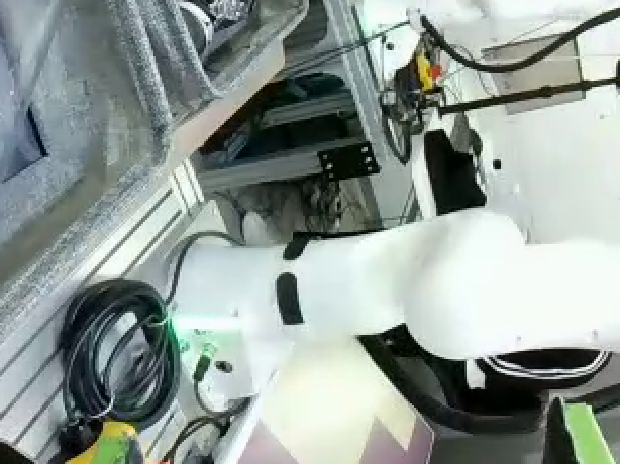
the spot at (188, 396) distance to camera ... 79.4 cm
the spot at (217, 412) distance to camera ... 82.0 cm
the spot at (267, 13) distance to camera ... 74.6 cm
the spot at (162, 374) distance to camera ... 73.2 cm
